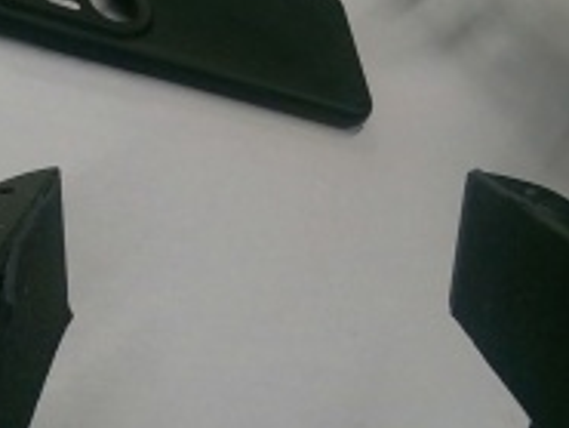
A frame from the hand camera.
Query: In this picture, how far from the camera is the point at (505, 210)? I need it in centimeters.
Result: Somewhere near 10.3 centimeters.
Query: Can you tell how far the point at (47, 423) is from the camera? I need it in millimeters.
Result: 154 millimeters or so.
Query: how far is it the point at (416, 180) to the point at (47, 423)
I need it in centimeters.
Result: roughly 18.4 centimeters
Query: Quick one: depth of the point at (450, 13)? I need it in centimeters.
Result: It's about 38.5 centimeters away.
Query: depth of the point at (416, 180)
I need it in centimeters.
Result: Maybe 28.7 centimeters.
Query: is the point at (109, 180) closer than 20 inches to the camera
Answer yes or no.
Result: yes
